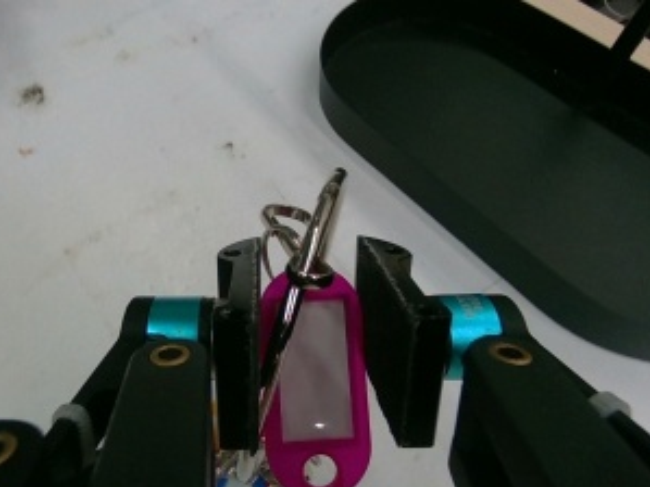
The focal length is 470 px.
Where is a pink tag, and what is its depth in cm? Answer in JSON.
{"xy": [316, 427], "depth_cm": 9.7}
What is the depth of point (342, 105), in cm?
28.3
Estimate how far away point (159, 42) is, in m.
0.363
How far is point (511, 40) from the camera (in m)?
0.327
